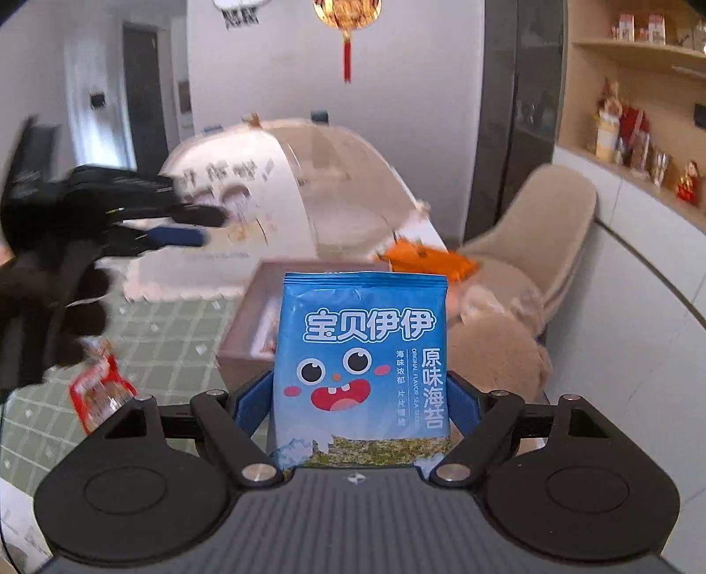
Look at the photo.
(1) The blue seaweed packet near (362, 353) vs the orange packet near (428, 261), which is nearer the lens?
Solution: blue seaweed packet
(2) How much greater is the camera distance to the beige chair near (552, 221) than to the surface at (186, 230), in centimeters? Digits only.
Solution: 78.4
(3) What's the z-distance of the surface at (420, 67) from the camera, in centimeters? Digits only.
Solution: 160.6
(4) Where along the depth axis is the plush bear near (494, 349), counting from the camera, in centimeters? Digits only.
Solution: 30.0
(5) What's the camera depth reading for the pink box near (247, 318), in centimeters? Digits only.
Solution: 43.0
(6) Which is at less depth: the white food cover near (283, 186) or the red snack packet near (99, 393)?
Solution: red snack packet
